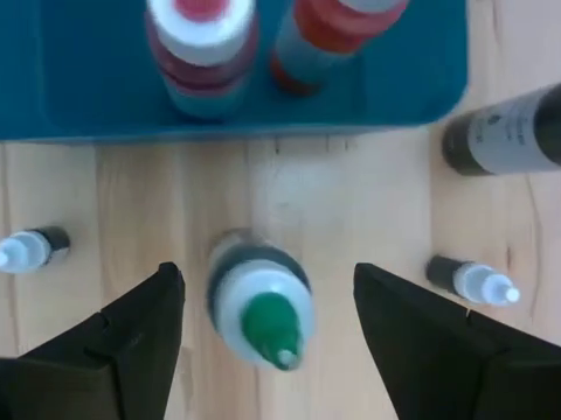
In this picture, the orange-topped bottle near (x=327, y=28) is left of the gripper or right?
Right.

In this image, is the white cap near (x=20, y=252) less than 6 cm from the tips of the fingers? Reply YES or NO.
NO.

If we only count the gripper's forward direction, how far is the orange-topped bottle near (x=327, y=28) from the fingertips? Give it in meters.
0.039 m.

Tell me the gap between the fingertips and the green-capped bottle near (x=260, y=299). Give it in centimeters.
1.1 cm.

